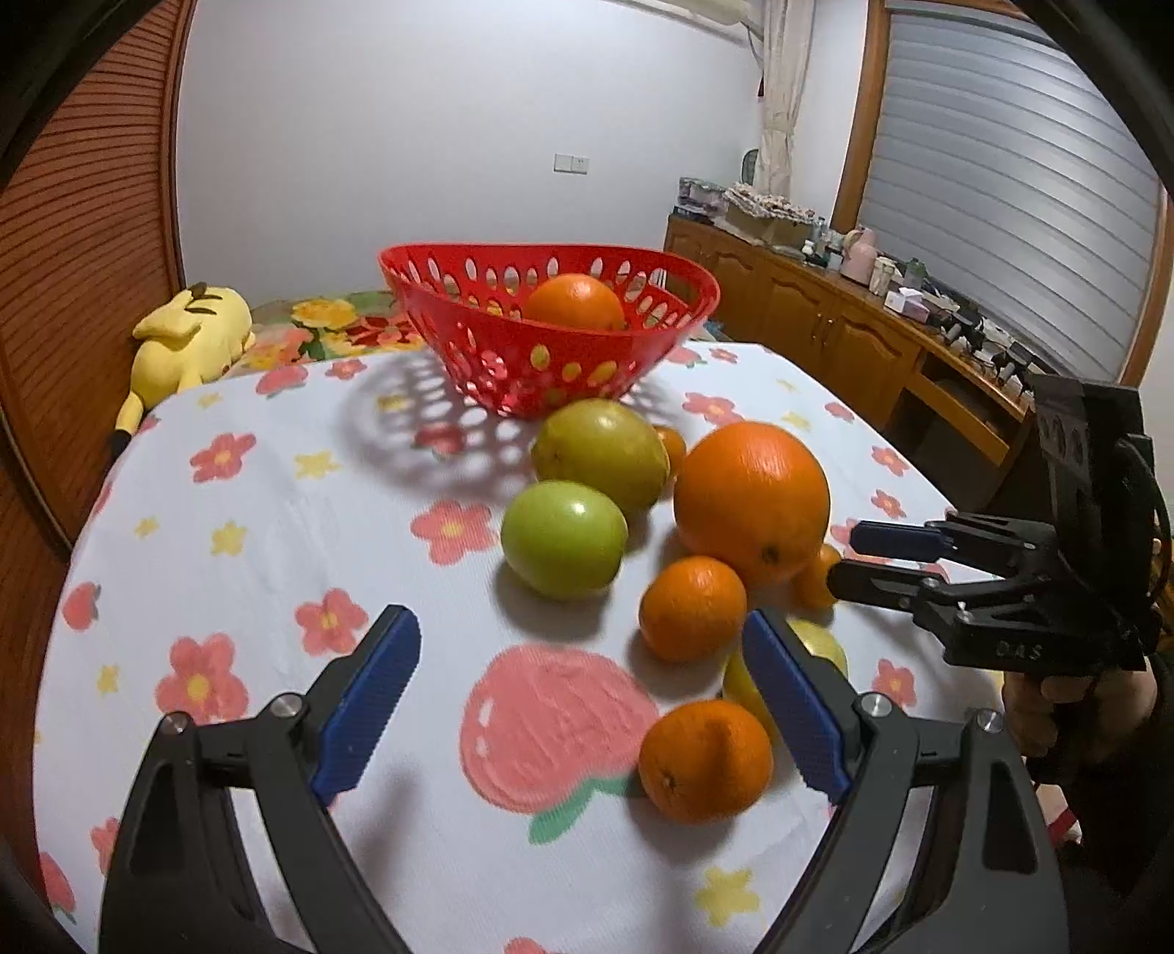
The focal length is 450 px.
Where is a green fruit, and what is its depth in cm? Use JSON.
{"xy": [564, 538], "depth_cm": 17.6}
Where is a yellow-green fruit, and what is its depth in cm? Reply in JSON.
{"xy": [739, 687], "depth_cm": 14.4}
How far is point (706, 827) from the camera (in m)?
0.129
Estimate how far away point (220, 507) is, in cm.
20.1
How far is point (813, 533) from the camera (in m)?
0.174
